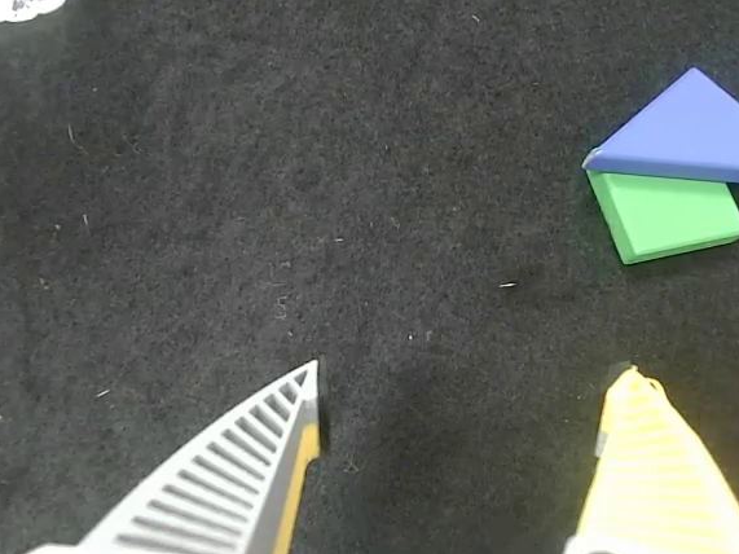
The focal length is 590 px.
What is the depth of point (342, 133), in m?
0.182
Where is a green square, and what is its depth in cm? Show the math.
Pixel: (669, 214)
Edge pixels: (604, 219), (731, 191)
Size in the image = √((731 − 604)² + (219 − 191)²) = 130 px
True size ≈ 3.6 cm
Depth = focal length × true size / size in the image = 590 × 3.6 / 130 = 16.3 cm
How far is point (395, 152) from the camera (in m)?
0.181
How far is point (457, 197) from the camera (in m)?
0.177
